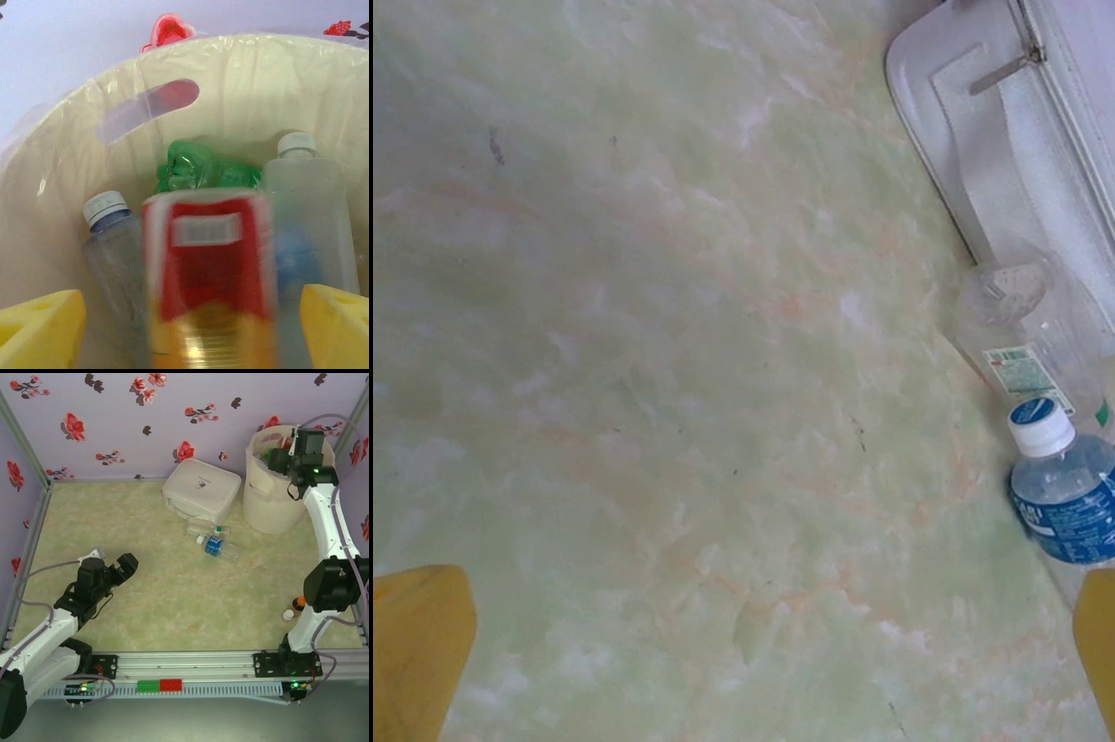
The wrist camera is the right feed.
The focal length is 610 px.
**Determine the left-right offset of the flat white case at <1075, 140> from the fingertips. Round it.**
Right: 16 cm.

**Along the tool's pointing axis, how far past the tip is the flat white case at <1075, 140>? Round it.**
Approximately 28 cm.

